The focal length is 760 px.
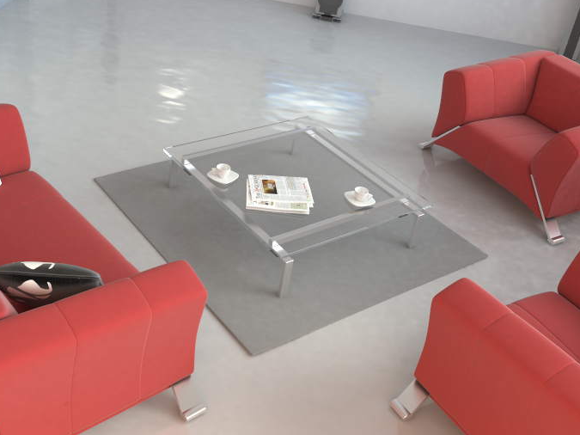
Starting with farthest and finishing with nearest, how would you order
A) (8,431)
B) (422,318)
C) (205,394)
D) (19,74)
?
(19,74) → (422,318) → (205,394) → (8,431)

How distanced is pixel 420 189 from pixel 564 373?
2.43 metres

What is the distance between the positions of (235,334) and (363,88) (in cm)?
321

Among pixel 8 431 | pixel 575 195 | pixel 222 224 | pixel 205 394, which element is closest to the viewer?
pixel 8 431

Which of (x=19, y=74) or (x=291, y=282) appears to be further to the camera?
(x=19, y=74)

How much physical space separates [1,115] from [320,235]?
1.72 metres

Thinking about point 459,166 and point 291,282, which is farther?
point 459,166

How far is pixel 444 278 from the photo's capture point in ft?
14.1

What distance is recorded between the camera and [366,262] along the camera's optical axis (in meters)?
4.29

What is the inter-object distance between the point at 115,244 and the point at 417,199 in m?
1.71

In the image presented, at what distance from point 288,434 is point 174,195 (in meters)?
1.82

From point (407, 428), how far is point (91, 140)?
2.82 metres

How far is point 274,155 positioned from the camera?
180 inches

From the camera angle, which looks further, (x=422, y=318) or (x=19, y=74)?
(x=19, y=74)

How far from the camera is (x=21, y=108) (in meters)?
5.20

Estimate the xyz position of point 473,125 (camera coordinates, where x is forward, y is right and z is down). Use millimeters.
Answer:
(5083, 1214, -615)

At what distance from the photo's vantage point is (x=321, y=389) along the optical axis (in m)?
3.47

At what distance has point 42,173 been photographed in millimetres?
4572

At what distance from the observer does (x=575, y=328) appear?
3459 millimetres

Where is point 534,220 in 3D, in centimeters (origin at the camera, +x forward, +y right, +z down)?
(494, 157, 2)

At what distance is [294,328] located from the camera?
3750mm

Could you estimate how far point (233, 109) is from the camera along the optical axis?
5638mm

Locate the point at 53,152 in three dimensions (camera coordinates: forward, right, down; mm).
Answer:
(4784, -1501, -412)
